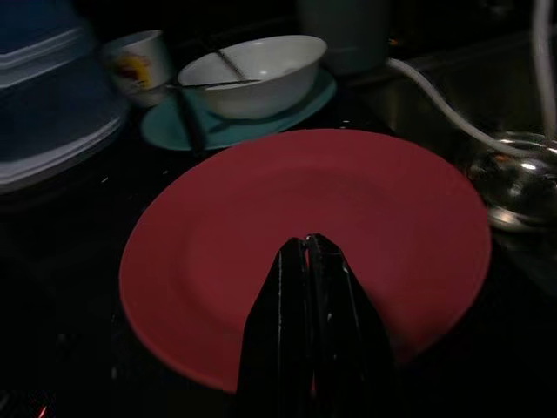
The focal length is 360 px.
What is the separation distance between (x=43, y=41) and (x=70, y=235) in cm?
20.1

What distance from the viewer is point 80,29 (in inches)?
14.68

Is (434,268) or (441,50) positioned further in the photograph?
(441,50)

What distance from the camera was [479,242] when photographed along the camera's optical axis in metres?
0.17

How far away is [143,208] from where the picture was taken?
0.962ft

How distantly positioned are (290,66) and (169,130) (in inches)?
6.18

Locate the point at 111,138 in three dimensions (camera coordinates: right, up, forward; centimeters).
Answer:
(-19.6, 7.9, 41.2)

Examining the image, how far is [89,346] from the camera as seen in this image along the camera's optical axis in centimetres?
19.5

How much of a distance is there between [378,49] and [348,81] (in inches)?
1.99

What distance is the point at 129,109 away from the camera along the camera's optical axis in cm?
45.7

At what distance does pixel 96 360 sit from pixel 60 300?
0.207 feet

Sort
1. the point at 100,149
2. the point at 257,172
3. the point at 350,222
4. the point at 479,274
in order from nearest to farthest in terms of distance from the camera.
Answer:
the point at 479,274
the point at 350,222
the point at 257,172
the point at 100,149

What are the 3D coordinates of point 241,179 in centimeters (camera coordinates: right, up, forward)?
(-3.0, 2.0, 28.2)

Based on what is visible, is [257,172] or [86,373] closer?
[86,373]

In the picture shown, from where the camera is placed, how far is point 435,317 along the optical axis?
15.1 centimetres

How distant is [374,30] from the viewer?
411mm

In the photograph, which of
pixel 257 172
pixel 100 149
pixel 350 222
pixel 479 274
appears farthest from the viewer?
pixel 100 149

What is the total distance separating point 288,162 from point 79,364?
193 mm

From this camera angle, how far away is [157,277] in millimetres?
208

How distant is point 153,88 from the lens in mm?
465

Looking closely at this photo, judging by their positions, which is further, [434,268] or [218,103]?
[218,103]

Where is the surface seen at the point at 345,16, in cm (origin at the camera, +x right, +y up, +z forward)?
(7.6, 21.2, 39.3)
